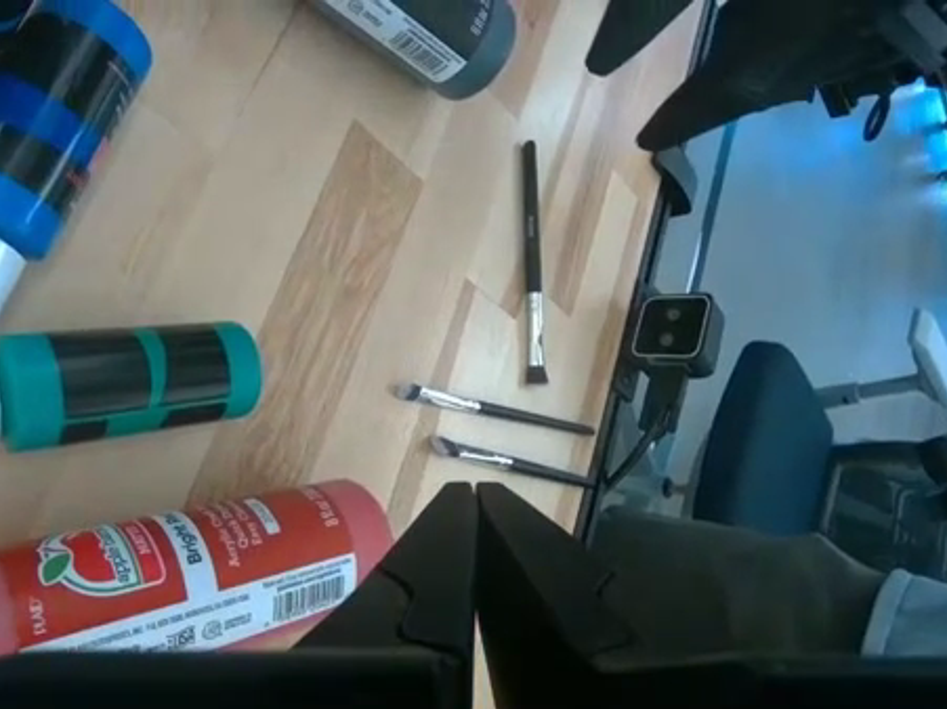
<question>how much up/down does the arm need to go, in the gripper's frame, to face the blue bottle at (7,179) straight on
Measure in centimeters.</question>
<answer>Up 4.6cm.</answer>
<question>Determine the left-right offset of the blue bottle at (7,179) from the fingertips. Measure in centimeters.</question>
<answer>Left 12.0cm.</answer>
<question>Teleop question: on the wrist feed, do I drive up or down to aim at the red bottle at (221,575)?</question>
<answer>Down.</answer>
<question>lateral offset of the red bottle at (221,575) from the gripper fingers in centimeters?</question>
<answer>Left 7.0cm.</answer>
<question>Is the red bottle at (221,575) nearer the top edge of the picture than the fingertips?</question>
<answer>No.</answer>
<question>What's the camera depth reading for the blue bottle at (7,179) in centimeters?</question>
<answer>17.8cm.</answer>
